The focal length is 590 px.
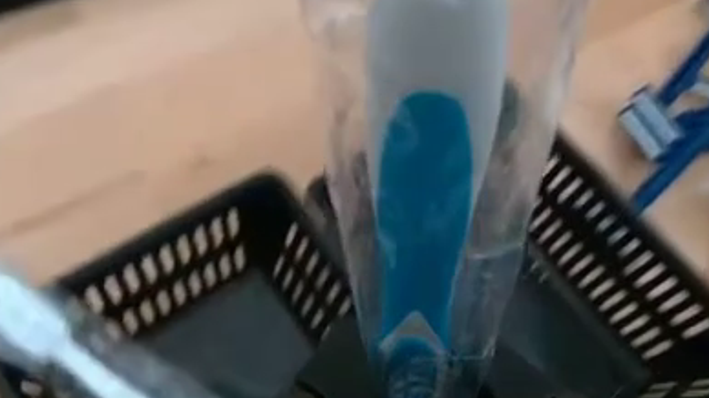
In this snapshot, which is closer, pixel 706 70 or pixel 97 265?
pixel 97 265

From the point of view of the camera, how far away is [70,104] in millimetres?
278

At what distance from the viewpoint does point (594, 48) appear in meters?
0.366

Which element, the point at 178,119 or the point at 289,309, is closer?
the point at 289,309

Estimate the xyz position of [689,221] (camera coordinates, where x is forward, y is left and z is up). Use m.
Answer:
(0.313, -0.179, -0.012)

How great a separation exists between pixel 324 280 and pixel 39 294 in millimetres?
92

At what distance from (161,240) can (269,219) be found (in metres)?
0.041

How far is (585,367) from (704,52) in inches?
9.12

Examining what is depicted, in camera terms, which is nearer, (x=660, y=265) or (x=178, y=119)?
(x=660, y=265)

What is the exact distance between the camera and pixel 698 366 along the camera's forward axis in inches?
9.19

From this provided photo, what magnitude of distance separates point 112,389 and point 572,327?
0.196m

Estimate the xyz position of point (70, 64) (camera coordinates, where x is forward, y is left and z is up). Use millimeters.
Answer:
(289, 137, 65)

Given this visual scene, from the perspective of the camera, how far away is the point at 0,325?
164 millimetres

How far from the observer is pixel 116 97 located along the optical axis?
28.4 centimetres

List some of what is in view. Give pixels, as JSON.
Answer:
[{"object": "clear wrapper", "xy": [435, 170]}]

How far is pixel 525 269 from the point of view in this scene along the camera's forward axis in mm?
277

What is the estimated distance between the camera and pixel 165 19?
0.313 m

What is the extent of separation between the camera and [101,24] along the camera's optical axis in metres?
0.304
